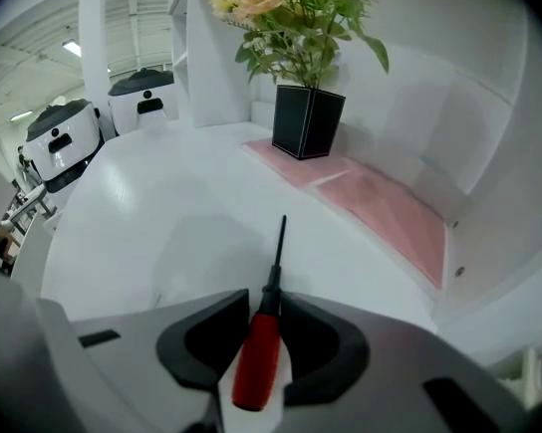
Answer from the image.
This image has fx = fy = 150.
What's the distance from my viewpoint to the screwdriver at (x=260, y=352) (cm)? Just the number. 6.3
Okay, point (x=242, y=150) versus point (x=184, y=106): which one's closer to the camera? point (x=242, y=150)
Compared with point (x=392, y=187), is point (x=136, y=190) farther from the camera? No.
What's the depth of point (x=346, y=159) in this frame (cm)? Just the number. 29.7
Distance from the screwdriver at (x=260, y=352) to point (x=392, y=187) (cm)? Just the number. 31.9
